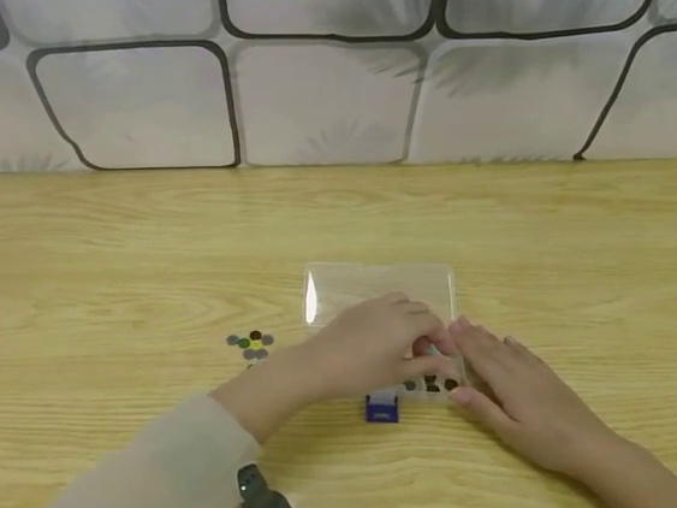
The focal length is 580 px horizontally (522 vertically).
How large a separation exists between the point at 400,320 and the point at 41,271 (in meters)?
0.374

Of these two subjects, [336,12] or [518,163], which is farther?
[518,163]

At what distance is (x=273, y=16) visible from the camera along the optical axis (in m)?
0.518

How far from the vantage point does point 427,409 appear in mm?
486

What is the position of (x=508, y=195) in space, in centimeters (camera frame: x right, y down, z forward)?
(18.9, -7.2, 66.4)

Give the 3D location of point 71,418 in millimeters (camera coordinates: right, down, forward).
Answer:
(-223, 152, 465)

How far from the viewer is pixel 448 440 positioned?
18.54 inches

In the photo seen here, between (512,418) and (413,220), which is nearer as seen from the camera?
(512,418)

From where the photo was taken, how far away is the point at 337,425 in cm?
47.4

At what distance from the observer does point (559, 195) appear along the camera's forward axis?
0.670 m

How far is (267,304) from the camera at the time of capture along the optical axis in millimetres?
551

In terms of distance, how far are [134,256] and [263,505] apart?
0.320 m

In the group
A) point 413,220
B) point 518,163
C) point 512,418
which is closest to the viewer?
point 512,418

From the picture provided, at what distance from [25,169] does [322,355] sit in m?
0.496

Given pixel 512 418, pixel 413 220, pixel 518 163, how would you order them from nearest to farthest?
1. pixel 512 418
2. pixel 413 220
3. pixel 518 163

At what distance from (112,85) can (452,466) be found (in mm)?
498

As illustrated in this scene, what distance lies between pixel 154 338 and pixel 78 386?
7.9 centimetres

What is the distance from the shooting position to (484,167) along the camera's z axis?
69.9cm

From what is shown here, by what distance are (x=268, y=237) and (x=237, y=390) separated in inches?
10.28

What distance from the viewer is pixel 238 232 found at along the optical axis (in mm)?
615

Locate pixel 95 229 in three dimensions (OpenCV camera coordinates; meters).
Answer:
(-0.264, -0.029, 0.608)

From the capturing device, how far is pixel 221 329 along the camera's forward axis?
0.530m

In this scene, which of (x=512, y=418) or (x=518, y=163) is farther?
(x=518, y=163)
